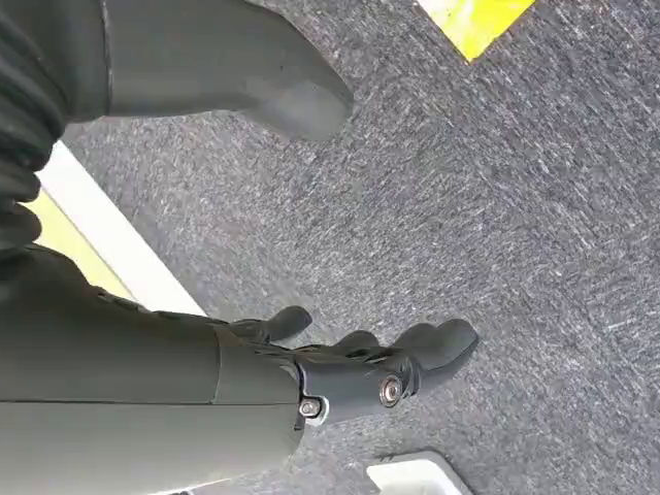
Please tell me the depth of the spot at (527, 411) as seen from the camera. 778 millimeters.
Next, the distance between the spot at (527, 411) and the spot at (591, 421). 103 millimeters.
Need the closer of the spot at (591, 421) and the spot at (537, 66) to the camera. The spot at (537, 66).
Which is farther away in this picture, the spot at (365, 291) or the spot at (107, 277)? The spot at (107, 277).
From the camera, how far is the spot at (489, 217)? 655 millimeters.
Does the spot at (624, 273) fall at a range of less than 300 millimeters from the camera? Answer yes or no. No.
